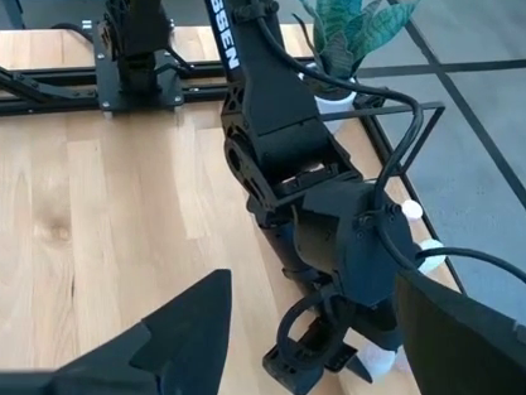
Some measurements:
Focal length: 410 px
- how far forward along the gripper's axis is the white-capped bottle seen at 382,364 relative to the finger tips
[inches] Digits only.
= 8.4
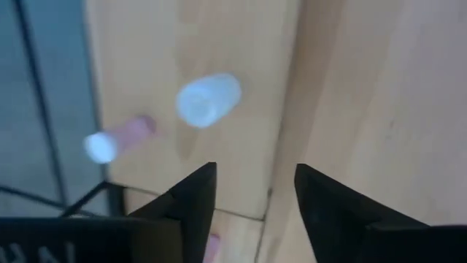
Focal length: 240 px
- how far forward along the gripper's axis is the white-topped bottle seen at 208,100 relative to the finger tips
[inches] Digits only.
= 2.5
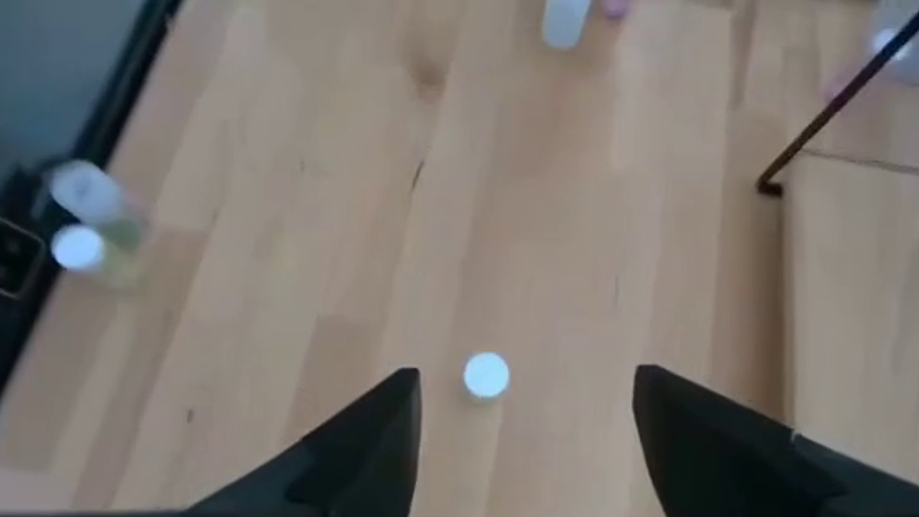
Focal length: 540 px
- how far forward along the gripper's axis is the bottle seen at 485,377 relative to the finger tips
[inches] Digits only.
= 7.3
